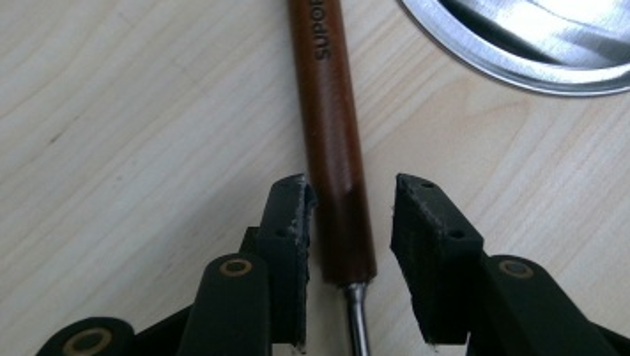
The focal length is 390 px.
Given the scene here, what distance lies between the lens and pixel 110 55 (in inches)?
5.43

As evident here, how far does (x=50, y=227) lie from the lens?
13.2 cm

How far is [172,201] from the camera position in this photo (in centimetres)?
13.3

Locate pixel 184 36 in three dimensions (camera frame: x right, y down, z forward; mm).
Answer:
(-47, -51, 139)

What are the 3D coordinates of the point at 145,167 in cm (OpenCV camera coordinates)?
(-5.9, -0.4, 13.4)

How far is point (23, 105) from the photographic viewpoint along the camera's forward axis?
0.447 ft

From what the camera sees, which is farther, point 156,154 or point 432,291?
point 156,154

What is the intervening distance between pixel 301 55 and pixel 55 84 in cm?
8.9

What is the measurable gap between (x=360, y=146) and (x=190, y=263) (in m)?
0.070

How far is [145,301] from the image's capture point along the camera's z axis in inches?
5.12

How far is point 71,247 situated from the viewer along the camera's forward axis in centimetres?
13.2

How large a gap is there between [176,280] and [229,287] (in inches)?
2.99

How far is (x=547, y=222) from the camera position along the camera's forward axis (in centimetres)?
13.4

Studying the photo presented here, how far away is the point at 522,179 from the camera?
0.444 feet

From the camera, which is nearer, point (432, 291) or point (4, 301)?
point (432, 291)

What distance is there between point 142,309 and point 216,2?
0.111m

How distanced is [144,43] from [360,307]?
0.387 ft

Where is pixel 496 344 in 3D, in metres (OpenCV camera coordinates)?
(0.031, 0.028, 0.064)

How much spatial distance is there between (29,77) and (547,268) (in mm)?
195

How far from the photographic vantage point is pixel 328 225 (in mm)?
121
